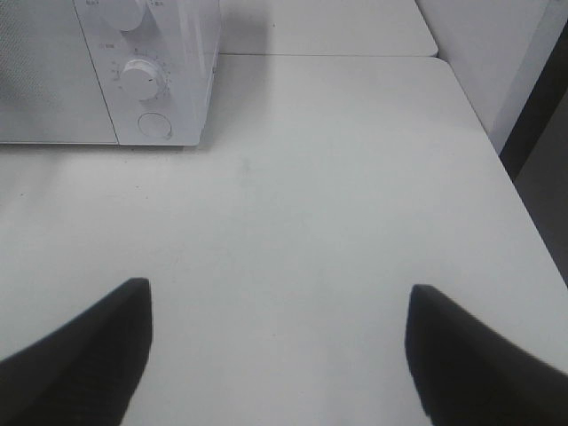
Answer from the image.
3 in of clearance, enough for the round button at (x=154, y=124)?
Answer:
Yes.
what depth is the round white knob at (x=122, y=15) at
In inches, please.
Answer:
Approximately 15.2 in.
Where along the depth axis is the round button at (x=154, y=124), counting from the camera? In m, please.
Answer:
Approximately 0.487 m.
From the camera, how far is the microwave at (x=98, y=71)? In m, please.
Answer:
Approximately 0.440 m.
